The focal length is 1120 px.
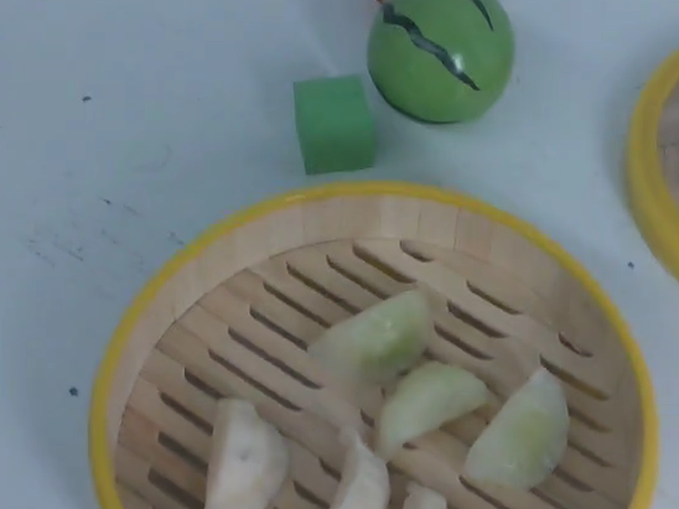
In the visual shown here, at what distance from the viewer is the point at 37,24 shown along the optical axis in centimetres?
55.7

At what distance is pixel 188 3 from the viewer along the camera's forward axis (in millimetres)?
571

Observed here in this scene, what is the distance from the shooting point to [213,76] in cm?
54.3

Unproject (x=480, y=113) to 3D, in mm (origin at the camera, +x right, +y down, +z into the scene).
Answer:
(64, -65, 517)

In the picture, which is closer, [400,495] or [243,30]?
[400,495]

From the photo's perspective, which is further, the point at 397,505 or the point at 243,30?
the point at 243,30

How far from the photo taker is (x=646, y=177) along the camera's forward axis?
1.562ft

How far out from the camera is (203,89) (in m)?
0.54

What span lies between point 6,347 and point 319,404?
132 mm

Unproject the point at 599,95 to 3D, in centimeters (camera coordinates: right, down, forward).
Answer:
(12.5, -7.6, 54.1)

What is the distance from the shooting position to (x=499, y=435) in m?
0.39

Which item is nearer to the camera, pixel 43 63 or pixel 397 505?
pixel 397 505

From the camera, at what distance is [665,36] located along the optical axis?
1.851ft

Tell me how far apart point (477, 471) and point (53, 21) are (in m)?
0.32

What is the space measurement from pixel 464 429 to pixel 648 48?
9.99 inches

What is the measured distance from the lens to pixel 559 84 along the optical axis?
54.4 cm

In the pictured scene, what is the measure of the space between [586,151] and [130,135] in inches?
8.20

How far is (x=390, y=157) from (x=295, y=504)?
7.48 inches

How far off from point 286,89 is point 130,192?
91mm

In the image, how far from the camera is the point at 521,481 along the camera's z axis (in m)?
0.38

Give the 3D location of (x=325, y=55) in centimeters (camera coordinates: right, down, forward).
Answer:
(-0.7, -9.6, 55.1)
